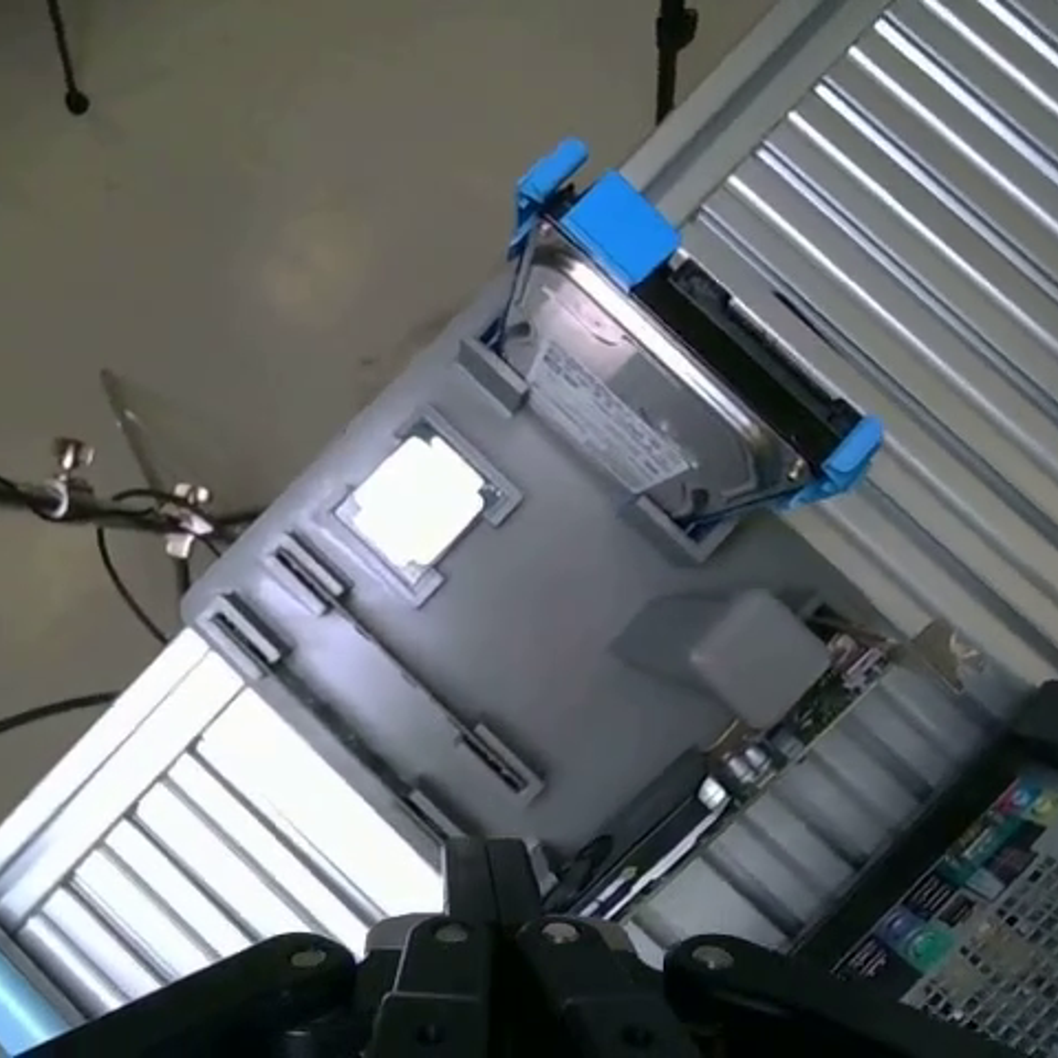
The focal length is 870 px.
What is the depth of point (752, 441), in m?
0.227
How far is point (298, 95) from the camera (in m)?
1.271
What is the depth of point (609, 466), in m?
0.340
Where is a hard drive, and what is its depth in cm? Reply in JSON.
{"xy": [664, 386], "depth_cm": 23.9}
